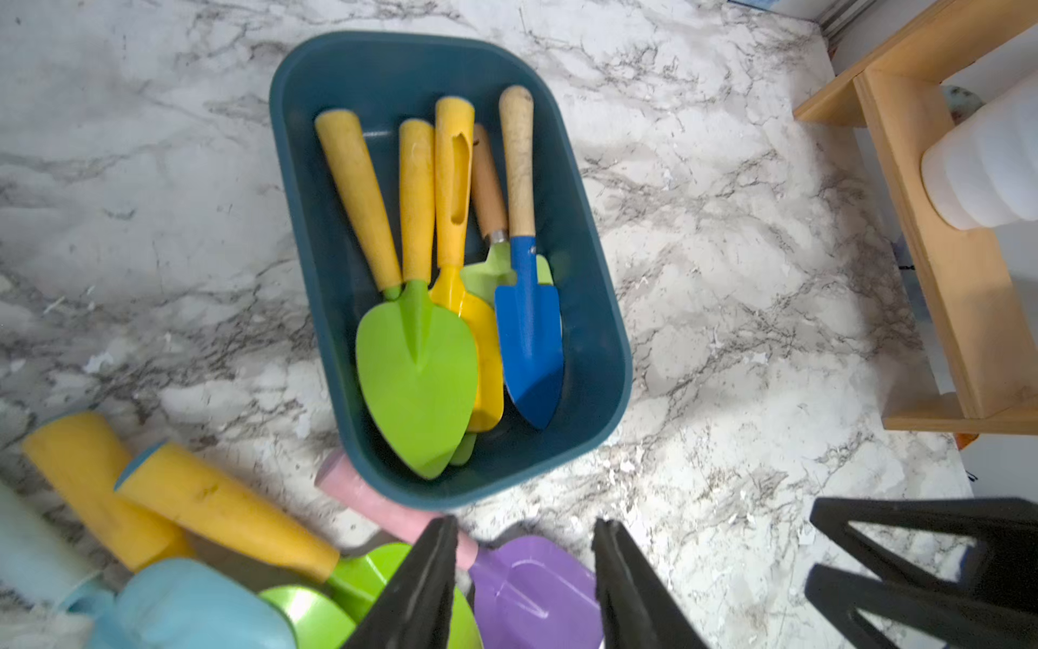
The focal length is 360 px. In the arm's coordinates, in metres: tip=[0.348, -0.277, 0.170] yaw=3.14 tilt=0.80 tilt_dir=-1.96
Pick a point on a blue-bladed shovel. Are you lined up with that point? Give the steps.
Blue-bladed shovel: at (524, 303)
Where the gripper would land if it went straight down: (454, 487)
Error right in the picture ≈ 0.049 m
Error up in the picture ≈ 0.104 m
Picture right, in the arm's axes = (cos(yaw), sin(yaw)) = (cos(3.14), sin(3.14)) = (-1.000, 0.002)
Picture up, in the arm's axes = (-sin(yaw), cos(yaw)) = (-0.002, -1.000)
Move = error right × picture right + error up × picture up = 0.049 × (-1.000, 0.002) + 0.104 × (-0.002, -1.000) = (-0.049, -0.104) m
Goal = tip + move = (0.348, -0.277) + (-0.049, -0.104) = (0.299, -0.381) m
Length of the move = √((-0.049)² + (-0.104)²) = 0.115 m
Lined up (within 0.02 m)? 0.115 ≥ 0.02, so no
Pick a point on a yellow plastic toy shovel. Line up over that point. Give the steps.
Yellow plastic toy shovel: at (456, 113)
Where the gripper would land if it went straight down: (454, 487)
Error right in the picture ≈ -0.007 m
Error up in the picture ≈ 0.208 m
Picture right, in the arm's axes = (cos(yaw), sin(yaw)) = (cos(3.14), sin(3.14)) = (-1.000, 0.002)
Picture up, in the arm's axes = (-sin(yaw), cos(yaw)) = (-0.002, -1.000)
Move = error right × picture right + error up × picture up = -0.007 × (-1.000, 0.002) + 0.208 × (-0.002, -1.000) = (0.007, -0.208) m
Goal = tip + move = (0.348, -0.277) + (0.007, -0.208) = (0.355, -0.485) m
Length of the move = √(0.007² + (-0.208)²) = 0.208 m
Lined up before moving (within 0.02 m)? 0.208 ≥ 0.02, so no
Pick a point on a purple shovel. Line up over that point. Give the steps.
Purple shovel: at (535, 587)
Where the gripper would land if it went straight down: (454, 487)
Error right in the picture ≈ 0.063 m
Error up in the picture ≈ -0.065 m
Picture right, in the arm's axes = (cos(yaw), sin(yaw)) = (cos(3.14), sin(3.14)) = (-1.000, 0.002)
Picture up, in the arm's axes = (-sin(yaw), cos(yaw)) = (-0.002, -1.000)
Move = error right × picture right + error up × picture up = 0.063 × (-1.000, 0.002) + (-0.065) × (-0.002, -1.000) = (-0.063, 0.065) m
Goal = tip + move = (0.348, -0.277) + (-0.063, 0.065) = (0.285, -0.212) m
Length of the move = √((-0.063)² + 0.065²) = 0.091 m
Lined up before moving (within 0.02 m)? 0.091 ≥ 0.02, so no
